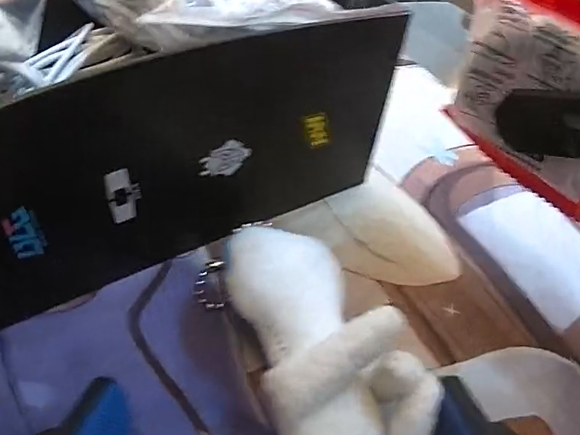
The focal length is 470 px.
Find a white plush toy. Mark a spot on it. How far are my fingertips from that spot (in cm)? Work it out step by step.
Where the fingertips would meet: pixel (278, 379), depth ≈ 13.1 cm
White plush toy: pixel (328, 361), depth ≈ 10.3 cm
Ahead = object depth − fingertip depth = 10.3 − 13.1 = -2.8 cm
Right of the fingertips ≈ 1.1 cm
Down from the fingertips ≈ -1.1 cm
Distance = √(ahead² + right² + down²) = √((-2.8)² + 1.1² + (-1.1)²) = 3.2 cm
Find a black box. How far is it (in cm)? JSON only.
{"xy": [98, 177], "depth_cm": 11.5}
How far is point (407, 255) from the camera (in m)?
0.165
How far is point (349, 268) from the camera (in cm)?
16.0
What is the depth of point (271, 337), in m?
0.117
